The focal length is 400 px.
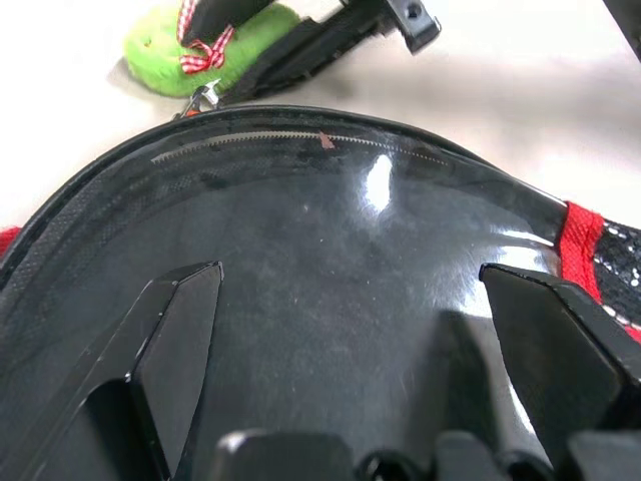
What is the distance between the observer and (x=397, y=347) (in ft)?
0.339

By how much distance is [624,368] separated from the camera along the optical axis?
0.059m

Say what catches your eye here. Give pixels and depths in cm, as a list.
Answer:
- zip teeth (299,134): 13.5 cm

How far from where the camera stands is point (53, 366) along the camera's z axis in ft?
0.299

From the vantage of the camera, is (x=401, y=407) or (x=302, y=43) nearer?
(x=401, y=407)

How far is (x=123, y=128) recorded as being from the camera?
0.502 feet

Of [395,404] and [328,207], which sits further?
[328,207]

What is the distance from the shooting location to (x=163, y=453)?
65mm

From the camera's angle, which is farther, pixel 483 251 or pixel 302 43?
pixel 302 43

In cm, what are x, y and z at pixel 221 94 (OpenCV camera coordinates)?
(-4.1, -6.3, 16.8)

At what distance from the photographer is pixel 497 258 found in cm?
12.0

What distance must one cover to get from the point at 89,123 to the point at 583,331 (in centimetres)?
16.9

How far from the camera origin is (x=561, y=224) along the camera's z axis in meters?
0.125

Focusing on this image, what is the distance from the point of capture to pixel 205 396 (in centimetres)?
9.2

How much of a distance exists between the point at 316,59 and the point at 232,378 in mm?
131

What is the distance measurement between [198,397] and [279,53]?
137mm

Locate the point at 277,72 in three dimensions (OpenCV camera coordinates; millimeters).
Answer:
(-17, -71, 166)

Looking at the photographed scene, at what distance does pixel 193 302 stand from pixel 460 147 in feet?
0.341
